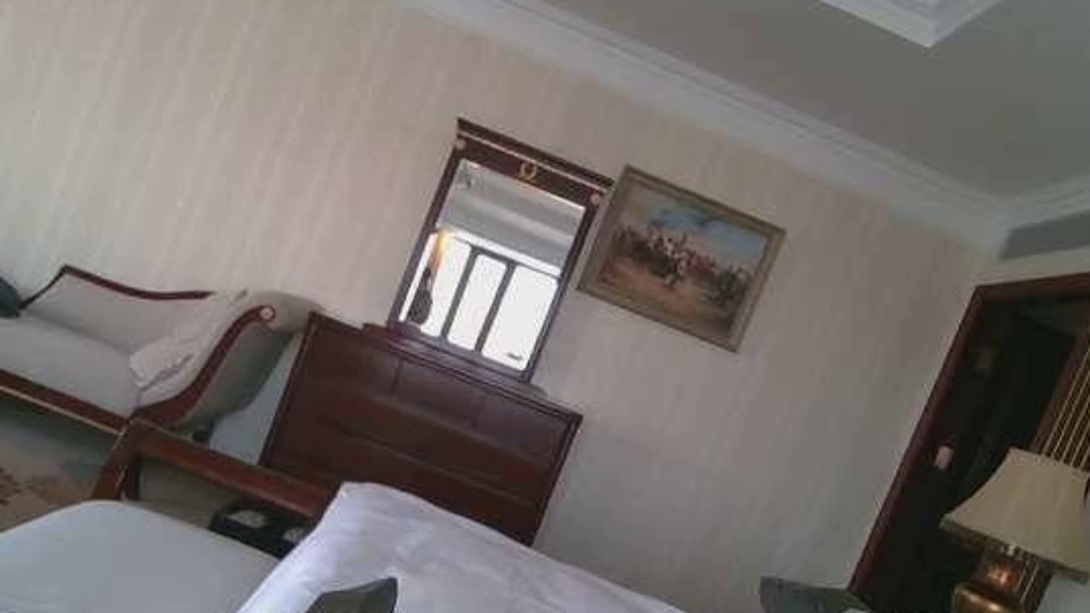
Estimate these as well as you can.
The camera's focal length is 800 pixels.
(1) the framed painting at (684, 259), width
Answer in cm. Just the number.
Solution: 80.2
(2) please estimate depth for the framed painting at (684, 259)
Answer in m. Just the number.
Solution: 3.688
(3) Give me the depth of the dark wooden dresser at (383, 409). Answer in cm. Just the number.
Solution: 321.6
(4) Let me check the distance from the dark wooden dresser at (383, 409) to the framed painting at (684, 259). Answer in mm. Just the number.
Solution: 1546
